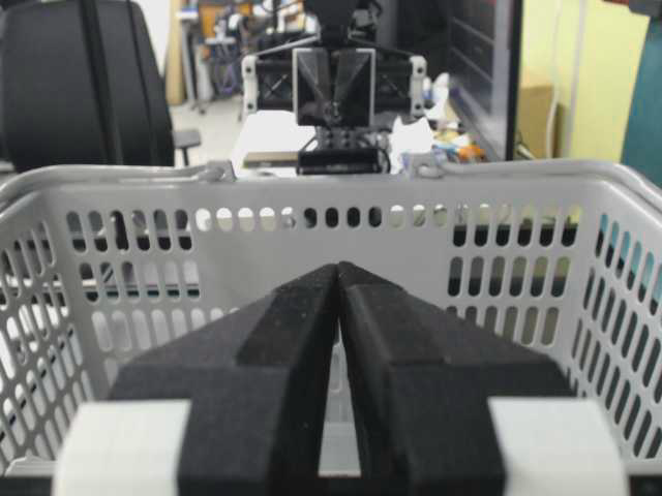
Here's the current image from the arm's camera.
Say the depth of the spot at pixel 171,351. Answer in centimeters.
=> 9.3 centimeters
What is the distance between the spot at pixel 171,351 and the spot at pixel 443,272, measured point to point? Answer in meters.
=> 0.380 meters
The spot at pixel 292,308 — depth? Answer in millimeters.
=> 118 millimeters
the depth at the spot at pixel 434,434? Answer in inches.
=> 3.0 inches
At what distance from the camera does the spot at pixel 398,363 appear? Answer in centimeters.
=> 9.0 centimeters
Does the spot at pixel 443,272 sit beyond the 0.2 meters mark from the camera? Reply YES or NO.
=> YES
